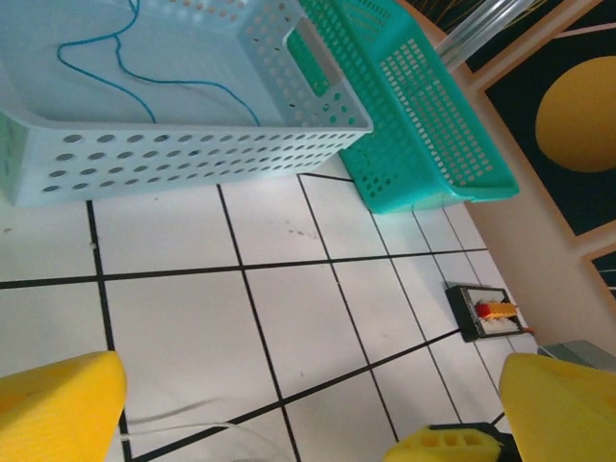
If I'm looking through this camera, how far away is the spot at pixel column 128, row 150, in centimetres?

About 20.1cm from the camera.

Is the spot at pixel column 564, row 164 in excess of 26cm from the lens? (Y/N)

Y

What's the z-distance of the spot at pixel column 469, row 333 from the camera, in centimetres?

About 44.5cm from the camera.

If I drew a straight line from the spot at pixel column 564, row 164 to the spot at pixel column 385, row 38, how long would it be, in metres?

Looks like 0.358m.

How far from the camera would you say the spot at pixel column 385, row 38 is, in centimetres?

61.8cm.

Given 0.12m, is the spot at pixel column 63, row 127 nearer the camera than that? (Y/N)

N

